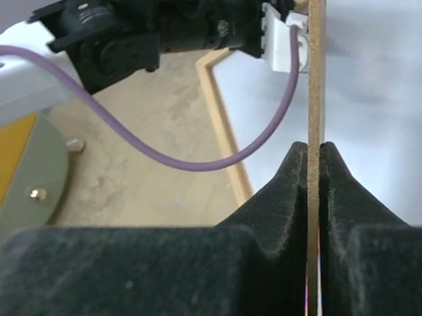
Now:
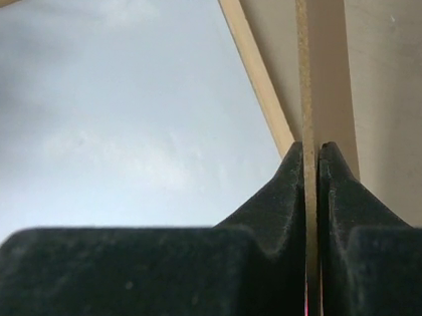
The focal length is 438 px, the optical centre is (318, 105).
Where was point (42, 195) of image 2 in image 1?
hidden
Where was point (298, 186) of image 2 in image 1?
on the gripper
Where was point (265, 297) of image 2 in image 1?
on the gripper
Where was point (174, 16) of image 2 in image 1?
[414, 8]
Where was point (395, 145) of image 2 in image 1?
out of view
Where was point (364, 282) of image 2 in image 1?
on the gripper
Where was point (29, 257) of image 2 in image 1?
on the gripper
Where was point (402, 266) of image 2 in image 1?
on the gripper
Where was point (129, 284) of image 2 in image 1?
on the gripper
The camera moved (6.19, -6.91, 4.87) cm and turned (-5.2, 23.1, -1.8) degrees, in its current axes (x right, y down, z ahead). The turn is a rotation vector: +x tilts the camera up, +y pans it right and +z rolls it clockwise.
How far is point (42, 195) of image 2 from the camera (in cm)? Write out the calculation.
Match in image 1: hidden, so can't triangulate
Depth ≈ 43.8 cm
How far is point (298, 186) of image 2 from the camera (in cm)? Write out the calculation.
Match in image 1: it moves with the camera, so can't triangulate
Depth ≈ 10.1 cm
